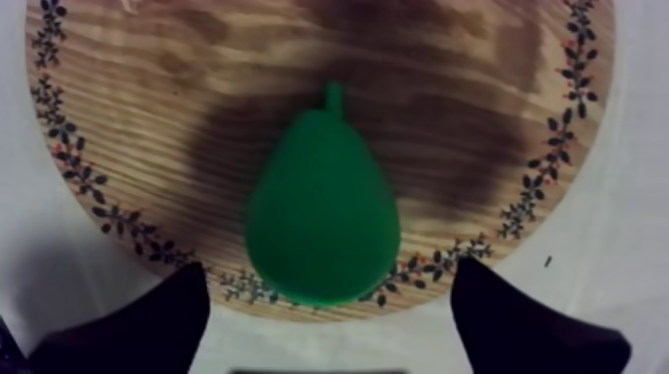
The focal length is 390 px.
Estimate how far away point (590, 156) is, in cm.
18.8
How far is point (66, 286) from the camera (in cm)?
20.7
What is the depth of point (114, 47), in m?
0.15
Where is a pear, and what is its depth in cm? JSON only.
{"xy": [324, 224], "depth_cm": 13.8}
